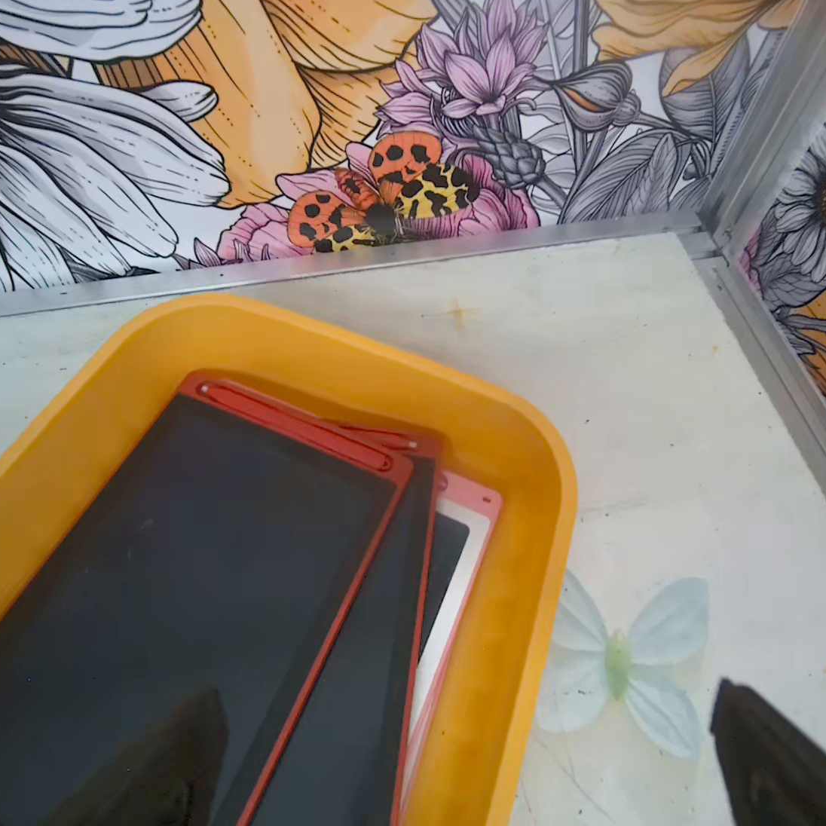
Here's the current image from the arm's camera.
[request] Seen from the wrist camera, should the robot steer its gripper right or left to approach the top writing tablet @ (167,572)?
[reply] Left
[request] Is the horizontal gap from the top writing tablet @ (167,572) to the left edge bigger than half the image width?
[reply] No
